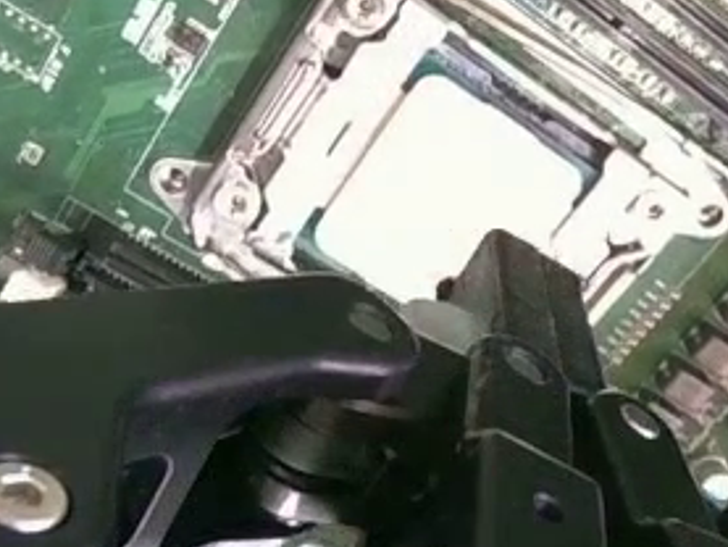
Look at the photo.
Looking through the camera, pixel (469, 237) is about 21 centimetres away.
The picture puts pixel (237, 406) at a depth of 10 centimetres.
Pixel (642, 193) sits 21 centimetres from the camera.
